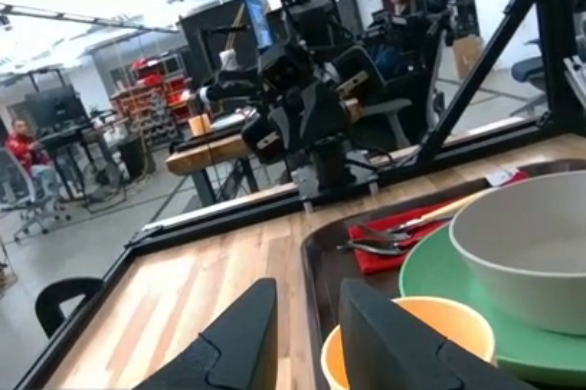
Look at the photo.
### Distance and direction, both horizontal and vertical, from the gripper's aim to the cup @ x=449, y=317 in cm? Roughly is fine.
right: 9 and down: 8

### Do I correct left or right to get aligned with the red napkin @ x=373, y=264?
right

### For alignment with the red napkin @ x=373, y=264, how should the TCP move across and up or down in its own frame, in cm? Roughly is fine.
right: 10 and down: 16

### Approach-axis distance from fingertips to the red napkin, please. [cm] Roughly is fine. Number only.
37

